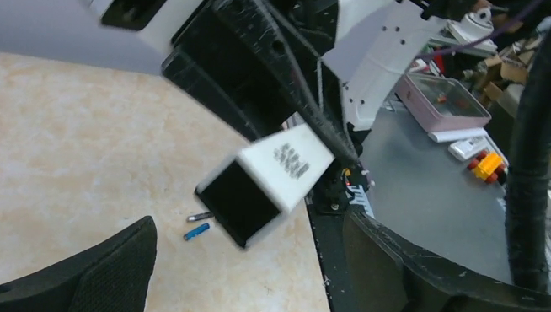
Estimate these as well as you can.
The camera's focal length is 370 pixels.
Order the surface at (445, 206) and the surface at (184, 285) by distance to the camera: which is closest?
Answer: The surface at (184, 285).
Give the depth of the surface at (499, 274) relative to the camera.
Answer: 68 centimeters.
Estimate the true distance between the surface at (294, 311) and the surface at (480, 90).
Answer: 307 centimeters.
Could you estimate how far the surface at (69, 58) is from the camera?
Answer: 79 centimeters.
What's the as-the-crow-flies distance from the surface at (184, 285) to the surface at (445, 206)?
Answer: 56 centimeters.
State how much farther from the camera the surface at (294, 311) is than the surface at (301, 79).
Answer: 30 centimeters.
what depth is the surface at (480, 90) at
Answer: 302 centimeters.
